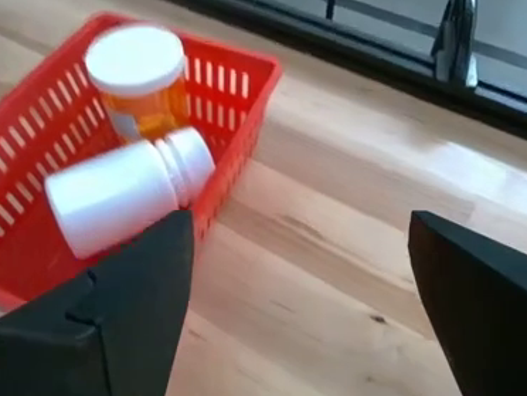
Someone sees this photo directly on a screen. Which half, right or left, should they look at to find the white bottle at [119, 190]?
Left
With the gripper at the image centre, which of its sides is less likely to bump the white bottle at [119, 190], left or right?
Right
